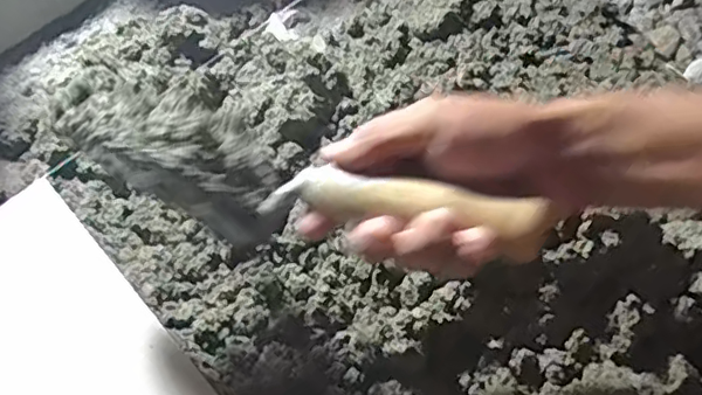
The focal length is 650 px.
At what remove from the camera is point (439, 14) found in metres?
0.606

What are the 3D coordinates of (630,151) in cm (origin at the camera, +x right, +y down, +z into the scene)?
(13.5, -2.2, 31.5)

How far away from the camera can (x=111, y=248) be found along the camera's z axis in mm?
541

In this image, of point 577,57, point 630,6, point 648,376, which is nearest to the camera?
point 648,376

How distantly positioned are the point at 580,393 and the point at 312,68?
1.111ft

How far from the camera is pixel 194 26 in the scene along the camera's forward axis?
649 mm

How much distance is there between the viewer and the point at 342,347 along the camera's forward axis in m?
0.479

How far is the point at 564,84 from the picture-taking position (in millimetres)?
572

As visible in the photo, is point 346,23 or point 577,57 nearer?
point 577,57

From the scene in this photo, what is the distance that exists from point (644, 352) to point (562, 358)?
0.165ft

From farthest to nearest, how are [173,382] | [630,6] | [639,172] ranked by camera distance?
[630,6] → [173,382] → [639,172]

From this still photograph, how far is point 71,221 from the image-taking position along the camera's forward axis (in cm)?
53.2

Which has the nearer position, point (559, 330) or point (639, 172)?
point (639, 172)

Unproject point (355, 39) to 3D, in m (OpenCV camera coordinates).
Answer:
(0.004, -0.162, 0.667)

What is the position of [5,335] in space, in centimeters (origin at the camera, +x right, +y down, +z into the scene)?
(-25.9, 10.4, 48.7)

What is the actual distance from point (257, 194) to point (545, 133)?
157mm

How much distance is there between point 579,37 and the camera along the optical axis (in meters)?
0.598

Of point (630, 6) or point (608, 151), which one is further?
point (630, 6)

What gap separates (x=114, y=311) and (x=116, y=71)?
259 mm

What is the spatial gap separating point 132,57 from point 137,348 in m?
0.305

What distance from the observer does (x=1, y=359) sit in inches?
18.79

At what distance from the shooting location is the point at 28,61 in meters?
0.689

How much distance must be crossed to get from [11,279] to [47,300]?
0.123ft
